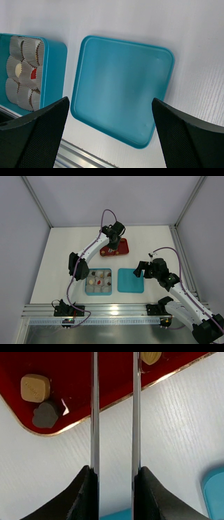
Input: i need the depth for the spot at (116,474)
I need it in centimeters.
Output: 30.1 centimetres.
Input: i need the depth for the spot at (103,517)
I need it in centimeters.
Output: 32.3 centimetres.
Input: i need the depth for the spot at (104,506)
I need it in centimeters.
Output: 31.9 centimetres.
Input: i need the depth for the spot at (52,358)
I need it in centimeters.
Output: 25.9 centimetres.
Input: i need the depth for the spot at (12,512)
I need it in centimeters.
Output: 33.9 centimetres.
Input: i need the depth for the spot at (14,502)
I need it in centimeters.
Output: 33.3 centimetres.
